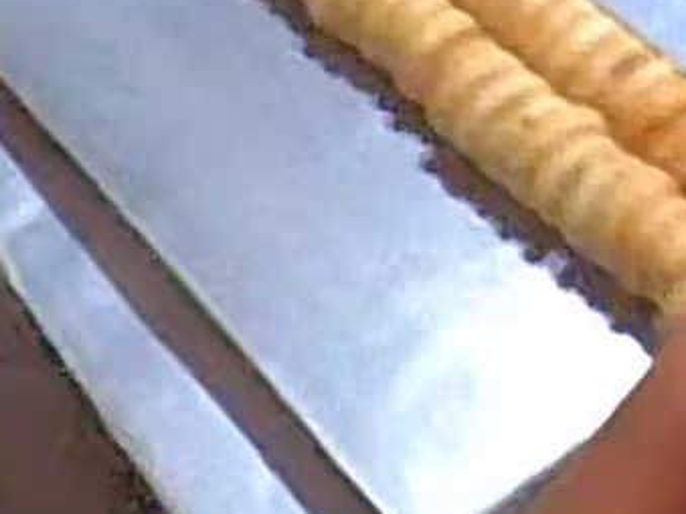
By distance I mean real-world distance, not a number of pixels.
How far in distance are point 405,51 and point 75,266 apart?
27.2 cm

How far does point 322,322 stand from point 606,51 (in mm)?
272

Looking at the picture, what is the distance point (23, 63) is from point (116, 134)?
0.357 feet

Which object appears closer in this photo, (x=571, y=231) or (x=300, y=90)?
(x=571, y=231)

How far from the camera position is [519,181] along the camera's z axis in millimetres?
1014

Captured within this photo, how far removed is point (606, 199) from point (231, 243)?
0.274 metres

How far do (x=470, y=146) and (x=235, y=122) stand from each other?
0.668 feet

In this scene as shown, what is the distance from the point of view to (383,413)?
0.986 m

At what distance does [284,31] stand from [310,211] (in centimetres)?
16.7

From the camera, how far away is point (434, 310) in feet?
3.425

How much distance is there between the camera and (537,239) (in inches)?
40.59

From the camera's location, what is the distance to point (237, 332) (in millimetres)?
1017

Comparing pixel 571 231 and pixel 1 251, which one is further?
pixel 1 251

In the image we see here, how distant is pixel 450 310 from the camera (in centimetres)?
104.1

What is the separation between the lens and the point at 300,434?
96.4 cm

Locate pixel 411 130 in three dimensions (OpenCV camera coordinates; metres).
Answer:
(0.051, -0.094, 1.126)

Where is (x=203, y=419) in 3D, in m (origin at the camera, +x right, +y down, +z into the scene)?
(-0.087, 0.101, 0.974)

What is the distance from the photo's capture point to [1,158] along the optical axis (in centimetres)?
112.6

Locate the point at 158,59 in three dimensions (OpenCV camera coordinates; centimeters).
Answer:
(-14.5, -15.5, 120.1)

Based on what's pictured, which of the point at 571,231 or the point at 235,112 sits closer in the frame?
the point at 571,231

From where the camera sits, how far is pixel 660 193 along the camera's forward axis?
968mm
